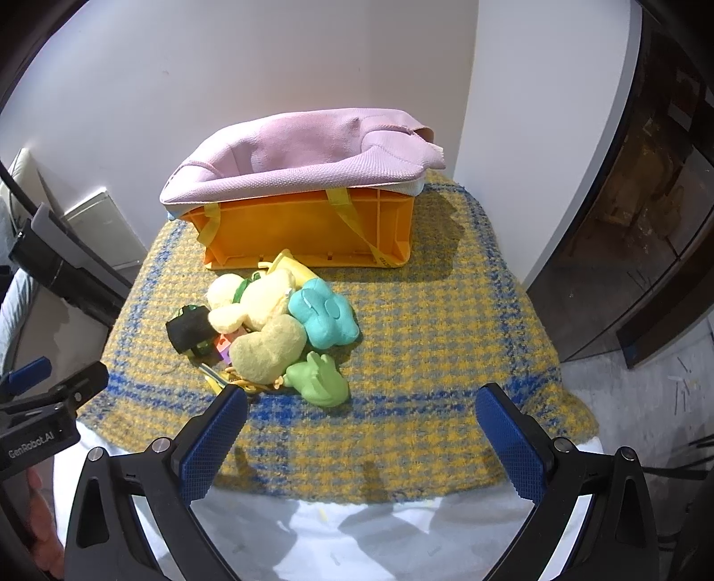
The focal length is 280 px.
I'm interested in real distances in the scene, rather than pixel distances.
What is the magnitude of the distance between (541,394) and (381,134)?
12.56 inches

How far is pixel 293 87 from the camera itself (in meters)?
0.382

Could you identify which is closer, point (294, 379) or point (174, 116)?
point (294, 379)

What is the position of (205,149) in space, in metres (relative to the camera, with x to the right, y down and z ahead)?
(-0.211, -0.212, 0.282)

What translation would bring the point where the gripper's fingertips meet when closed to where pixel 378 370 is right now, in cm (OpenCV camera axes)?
(1.7, 3.1, 14.3)

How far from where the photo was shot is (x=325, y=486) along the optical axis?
209mm

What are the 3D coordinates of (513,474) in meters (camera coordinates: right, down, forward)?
(0.053, 0.058, 0.069)

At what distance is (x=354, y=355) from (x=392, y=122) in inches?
10.59

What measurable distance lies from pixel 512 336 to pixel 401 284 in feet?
0.489

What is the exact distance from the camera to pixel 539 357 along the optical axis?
0.856 feet

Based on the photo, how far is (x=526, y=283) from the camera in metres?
0.319

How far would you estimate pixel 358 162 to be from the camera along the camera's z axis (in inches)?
8.86

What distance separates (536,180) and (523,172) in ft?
0.087

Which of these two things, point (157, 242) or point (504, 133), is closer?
point (504, 133)

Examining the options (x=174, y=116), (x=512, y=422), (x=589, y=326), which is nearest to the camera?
(x=512, y=422)

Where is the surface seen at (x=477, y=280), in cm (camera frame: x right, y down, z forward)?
(14.9, -3.1, 32.3)

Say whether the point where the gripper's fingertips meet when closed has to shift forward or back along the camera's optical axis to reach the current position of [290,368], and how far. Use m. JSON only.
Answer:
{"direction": "forward", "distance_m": 0.117}

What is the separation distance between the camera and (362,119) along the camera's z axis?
286 mm

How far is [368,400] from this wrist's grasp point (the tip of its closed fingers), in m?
0.139

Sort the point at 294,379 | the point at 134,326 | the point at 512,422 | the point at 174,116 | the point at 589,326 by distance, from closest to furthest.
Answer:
1. the point at 512,422
2. the point at 294,379
3. the point at 134,326
4. the point at 174,116
5. the point at 589,326

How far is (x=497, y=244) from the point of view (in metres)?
0.358

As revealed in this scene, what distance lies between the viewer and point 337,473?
21.6cm

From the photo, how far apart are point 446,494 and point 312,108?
0.628 meters

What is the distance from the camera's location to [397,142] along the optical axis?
0.795 feet

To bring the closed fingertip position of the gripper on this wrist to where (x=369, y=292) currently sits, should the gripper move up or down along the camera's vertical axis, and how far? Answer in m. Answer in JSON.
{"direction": "up", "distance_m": 0.051}

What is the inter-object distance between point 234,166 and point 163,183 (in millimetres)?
372
